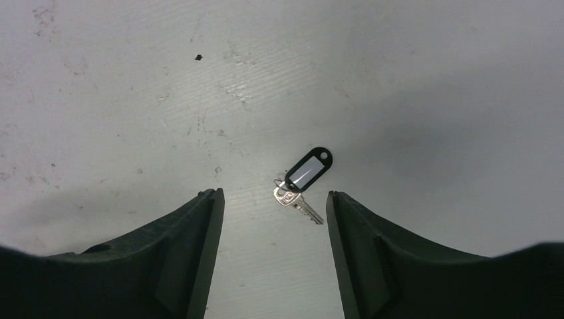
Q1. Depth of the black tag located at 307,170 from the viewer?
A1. Around 25.3 cm.

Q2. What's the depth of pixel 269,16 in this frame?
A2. Around 23.2 cm.

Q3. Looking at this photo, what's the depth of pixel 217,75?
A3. Around 24.7 cm.

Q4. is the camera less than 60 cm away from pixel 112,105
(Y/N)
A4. Y.

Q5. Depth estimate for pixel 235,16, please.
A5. Around 23.5 cm.

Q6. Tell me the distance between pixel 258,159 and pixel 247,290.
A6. Around 13.6 cm.

